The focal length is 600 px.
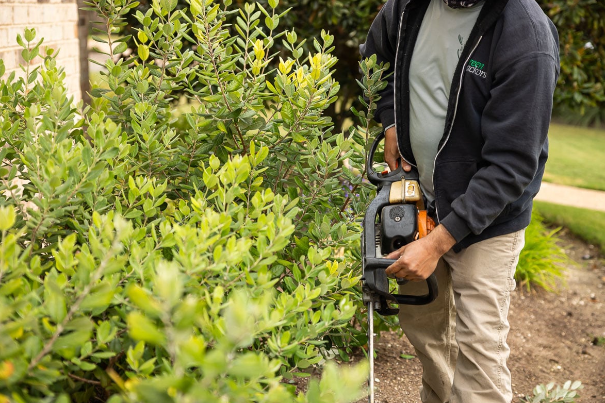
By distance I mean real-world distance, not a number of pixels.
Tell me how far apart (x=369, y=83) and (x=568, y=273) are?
3806 mm

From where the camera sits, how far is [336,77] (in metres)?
5.64

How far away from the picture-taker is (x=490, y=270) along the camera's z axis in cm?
240

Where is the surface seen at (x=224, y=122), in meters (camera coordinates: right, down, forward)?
(-0.32, -0.33, 2.47)

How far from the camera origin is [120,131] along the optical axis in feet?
8.45

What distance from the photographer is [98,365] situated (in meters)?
1.79

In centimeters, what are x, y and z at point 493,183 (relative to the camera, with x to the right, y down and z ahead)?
(68, -6, 213)

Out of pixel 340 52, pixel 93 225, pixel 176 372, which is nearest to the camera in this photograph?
pixel 176 372

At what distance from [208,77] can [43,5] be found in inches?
81.7

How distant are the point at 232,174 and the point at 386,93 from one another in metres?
1.21

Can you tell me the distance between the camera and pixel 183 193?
2.51m

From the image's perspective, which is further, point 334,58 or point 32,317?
point 334,58

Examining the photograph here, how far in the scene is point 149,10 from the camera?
93.3 inches

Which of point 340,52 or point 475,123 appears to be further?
point 340,52

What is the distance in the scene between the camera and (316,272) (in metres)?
1.85

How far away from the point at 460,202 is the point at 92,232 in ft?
4.23

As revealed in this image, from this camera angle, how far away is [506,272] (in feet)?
7.96

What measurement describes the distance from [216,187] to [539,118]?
1254mm

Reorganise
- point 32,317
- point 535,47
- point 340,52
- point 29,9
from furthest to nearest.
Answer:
point 340,52 → point 29,9 → point 535,47 → point 32,317

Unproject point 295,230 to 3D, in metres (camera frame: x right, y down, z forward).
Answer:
(-0.03, 0.12, 2.36)

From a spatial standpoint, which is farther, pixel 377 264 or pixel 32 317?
pixel 377 264

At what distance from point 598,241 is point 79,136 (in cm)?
551

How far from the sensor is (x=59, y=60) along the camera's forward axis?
4.22 meters
